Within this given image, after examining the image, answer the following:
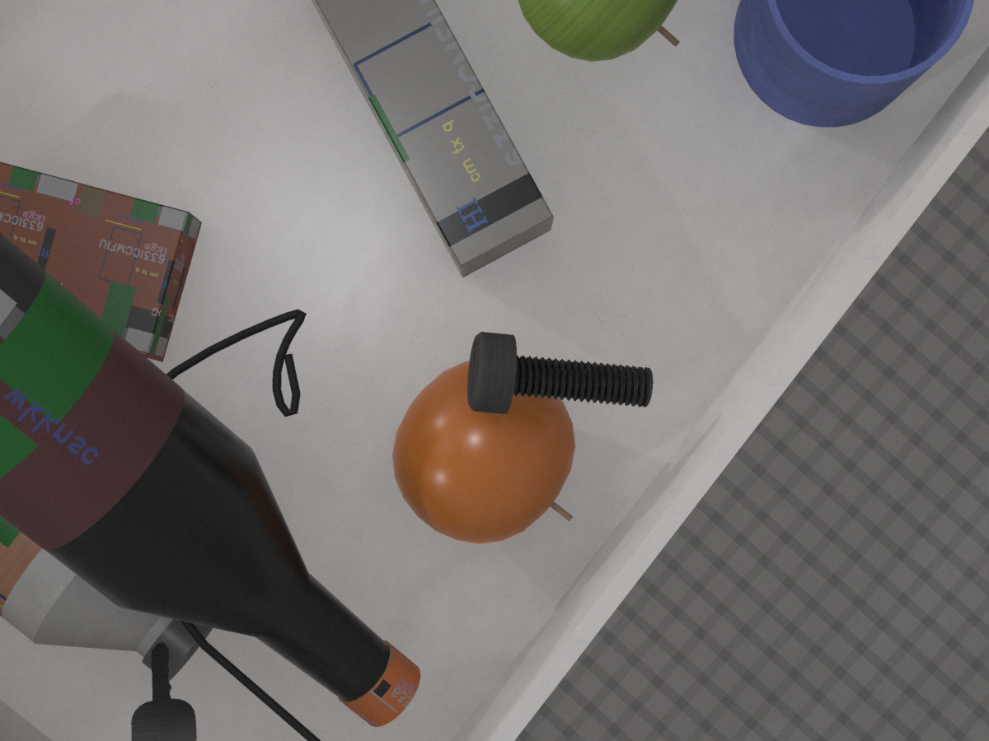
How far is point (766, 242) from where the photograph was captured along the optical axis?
0.674 meters

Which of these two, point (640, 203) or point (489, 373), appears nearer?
point (489, 373)

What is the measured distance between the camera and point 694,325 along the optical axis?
0.672 meters

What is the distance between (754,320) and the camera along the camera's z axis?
0.673 meters

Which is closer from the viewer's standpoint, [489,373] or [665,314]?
[489,373]

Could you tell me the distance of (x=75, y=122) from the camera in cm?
67.7

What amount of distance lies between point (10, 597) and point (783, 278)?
1.135 feet

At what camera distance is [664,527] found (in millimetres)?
551

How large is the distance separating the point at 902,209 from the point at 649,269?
14.2 centimetres

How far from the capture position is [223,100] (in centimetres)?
67.8

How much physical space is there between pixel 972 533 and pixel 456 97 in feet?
0.950

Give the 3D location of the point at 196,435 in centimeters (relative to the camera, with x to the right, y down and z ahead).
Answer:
(-10.6, 2.3, 55.3)

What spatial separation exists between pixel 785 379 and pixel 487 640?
0.626ft

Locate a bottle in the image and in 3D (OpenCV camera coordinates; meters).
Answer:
(161, 496), at (-0.115, 0.044, 0.539)

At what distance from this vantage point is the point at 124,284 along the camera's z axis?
64.2 cm

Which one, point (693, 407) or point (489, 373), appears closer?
point (489, 373)

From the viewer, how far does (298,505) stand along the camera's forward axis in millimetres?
668

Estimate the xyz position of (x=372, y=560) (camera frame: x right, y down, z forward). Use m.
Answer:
(-0.053, 0.082, 0.667)
